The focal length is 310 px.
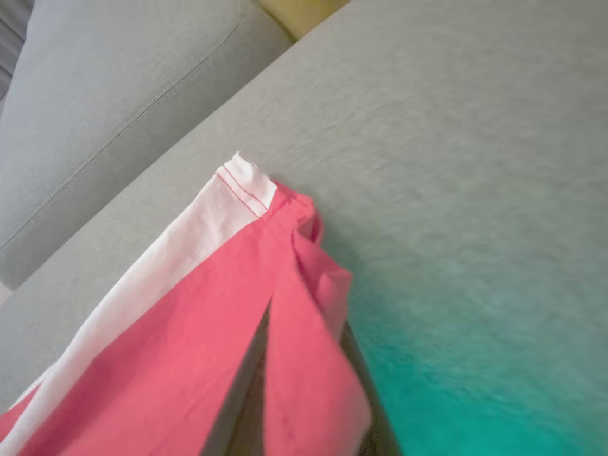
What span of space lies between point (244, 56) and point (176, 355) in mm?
399

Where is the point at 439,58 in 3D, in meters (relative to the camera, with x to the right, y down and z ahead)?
(0.069, -0.087, 0.166)

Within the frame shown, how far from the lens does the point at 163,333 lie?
0.397 feet

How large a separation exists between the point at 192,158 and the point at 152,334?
0.443 feet

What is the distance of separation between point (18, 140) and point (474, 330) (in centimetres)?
63.4

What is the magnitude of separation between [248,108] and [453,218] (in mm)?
162

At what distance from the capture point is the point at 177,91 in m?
0.395

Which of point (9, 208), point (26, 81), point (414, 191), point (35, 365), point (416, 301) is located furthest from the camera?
point (26, 81)

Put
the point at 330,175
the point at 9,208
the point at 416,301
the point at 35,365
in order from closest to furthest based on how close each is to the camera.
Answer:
the point at 416,301
the point at 330,175
the point at 35,365
the point at 9,208

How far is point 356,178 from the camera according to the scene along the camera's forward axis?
14.5cm

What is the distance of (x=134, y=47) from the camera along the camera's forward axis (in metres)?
0.442

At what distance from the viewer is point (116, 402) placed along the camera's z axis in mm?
114

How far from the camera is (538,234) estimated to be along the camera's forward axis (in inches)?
4.09

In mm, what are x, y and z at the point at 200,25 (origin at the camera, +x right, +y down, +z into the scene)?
(-135, -263, 419)

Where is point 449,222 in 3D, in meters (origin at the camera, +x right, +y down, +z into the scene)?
(0.054, -0.002, 0.118)

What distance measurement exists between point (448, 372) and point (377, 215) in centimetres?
6.4

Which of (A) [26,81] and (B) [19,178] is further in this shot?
(A) [26,81]

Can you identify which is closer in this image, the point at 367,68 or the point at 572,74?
the point at 572,74

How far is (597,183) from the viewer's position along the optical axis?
0.105 m

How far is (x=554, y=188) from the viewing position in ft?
0.360

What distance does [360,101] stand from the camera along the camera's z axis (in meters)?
0.173

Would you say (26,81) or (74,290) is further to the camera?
(26,81)

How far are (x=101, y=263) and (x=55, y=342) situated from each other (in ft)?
0.178
